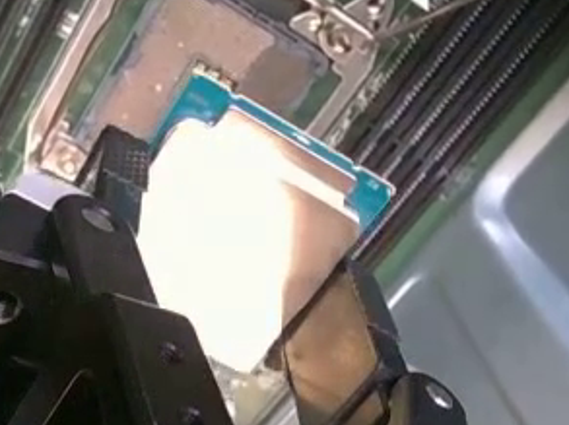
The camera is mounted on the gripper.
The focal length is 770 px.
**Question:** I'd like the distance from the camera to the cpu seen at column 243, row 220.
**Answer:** around 14.7 centimeters

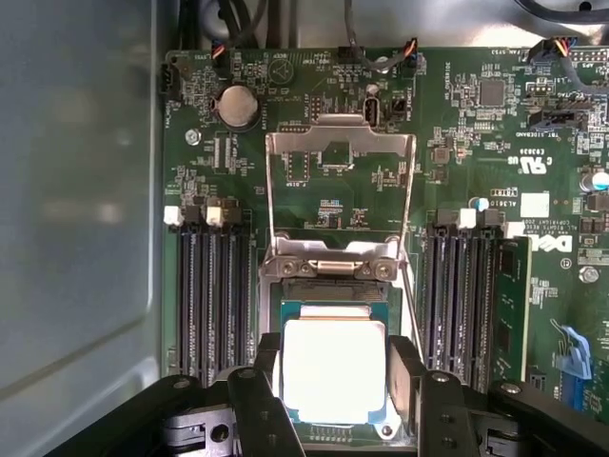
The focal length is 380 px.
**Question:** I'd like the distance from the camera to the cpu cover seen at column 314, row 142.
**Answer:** around 15.6 centimeters

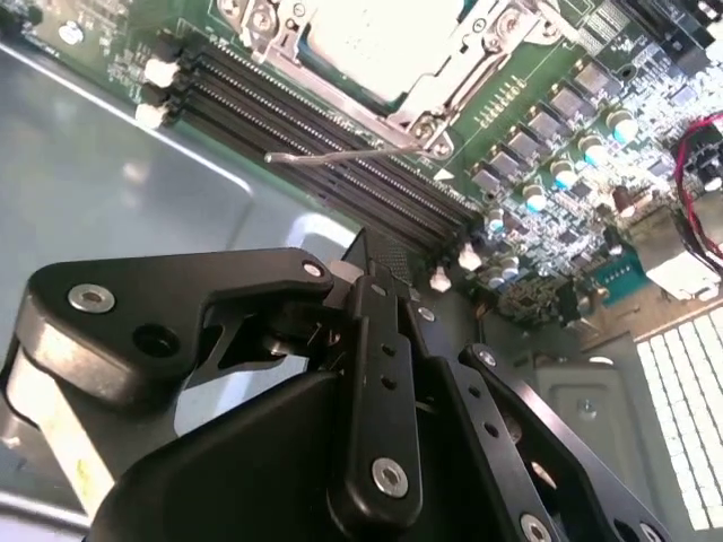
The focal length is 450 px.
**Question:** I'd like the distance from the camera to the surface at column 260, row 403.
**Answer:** around 7.3 centimeters

